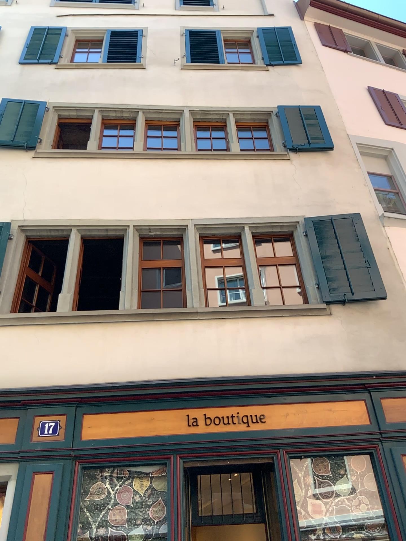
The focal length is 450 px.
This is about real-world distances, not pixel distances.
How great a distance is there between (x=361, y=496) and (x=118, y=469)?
2352 mm

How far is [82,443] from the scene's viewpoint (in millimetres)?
4441

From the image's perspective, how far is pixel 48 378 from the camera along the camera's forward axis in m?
4.76

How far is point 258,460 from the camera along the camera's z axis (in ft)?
14.5

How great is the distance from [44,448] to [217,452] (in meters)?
1.69

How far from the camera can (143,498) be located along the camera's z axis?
432 centimetres

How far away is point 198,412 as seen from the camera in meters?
4.63

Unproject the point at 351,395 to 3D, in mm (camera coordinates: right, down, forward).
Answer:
(1528, 1310, 4699)

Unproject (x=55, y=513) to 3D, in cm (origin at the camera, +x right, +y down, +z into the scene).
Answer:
(-135, 222, 410)

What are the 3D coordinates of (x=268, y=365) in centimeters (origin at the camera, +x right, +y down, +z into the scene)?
(70, 105, 491)

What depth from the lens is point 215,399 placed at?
4.70 meters

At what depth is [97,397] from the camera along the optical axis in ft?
15.2

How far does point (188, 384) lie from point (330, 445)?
1533 mm

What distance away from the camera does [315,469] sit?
4422mm

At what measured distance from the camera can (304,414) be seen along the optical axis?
4637 millimetres
